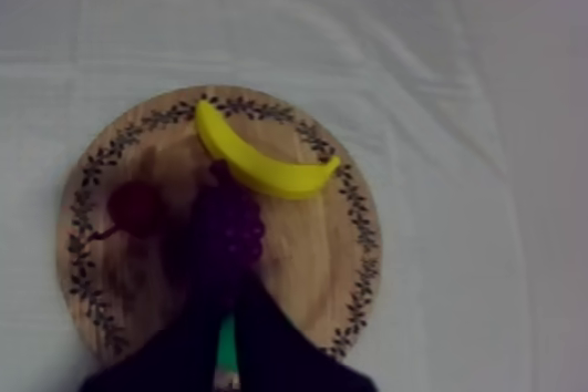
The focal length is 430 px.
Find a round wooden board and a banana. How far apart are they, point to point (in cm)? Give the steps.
Round wooden board: at (319, 268), depth ≈ 39.7 cm
Banana: at (292, 182), depth ≈ 38.1 cm
Difference across the image ≈ 8.6 cm
Depth difference = 39.7 − 38.1 = 1.6 cm
Total distance = √(difference across the image² + depth difference²) = √(8.6² + 1.6²) = 8.7 cm
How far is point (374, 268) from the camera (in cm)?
40.2
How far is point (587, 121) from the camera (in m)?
0.404
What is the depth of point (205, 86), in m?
0.405
